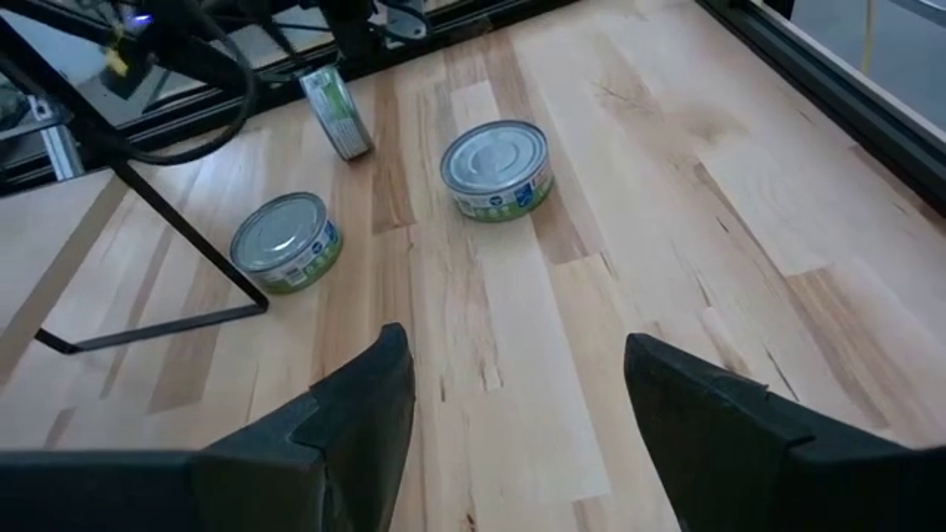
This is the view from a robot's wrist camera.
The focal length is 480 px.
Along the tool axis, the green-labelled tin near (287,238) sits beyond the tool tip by 0.269 metres.
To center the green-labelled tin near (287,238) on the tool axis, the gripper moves 0.163 metres left and 0.054 metres down.
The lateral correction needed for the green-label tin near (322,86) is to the left.
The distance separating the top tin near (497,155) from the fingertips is 0.283 metres.
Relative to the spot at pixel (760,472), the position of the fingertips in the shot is higher.
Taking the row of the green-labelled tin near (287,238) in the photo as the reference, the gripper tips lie below it.
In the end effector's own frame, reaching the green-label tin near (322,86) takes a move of 0.156 metres left, 0.059 metres up and 0.376 metres forward.
